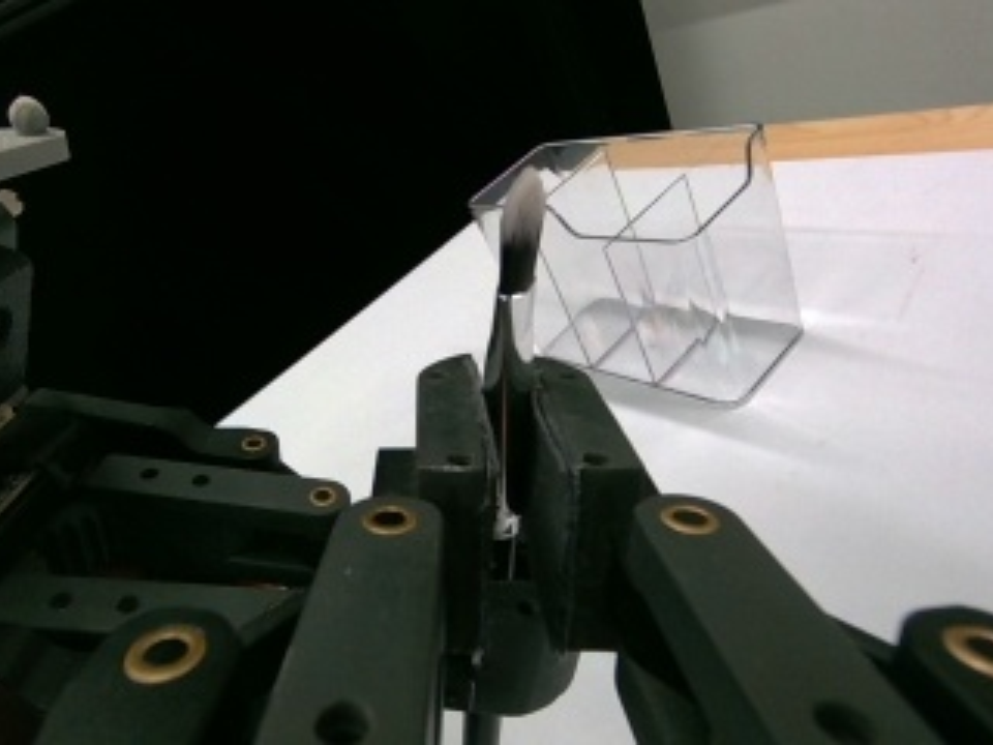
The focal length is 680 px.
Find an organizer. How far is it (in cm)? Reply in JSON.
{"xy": [665, 311], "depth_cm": 28.0}
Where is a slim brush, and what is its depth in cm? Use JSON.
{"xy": [507, 374], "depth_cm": 9.6}
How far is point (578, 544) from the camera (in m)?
0.079
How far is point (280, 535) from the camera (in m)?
0.127
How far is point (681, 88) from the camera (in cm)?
158.2
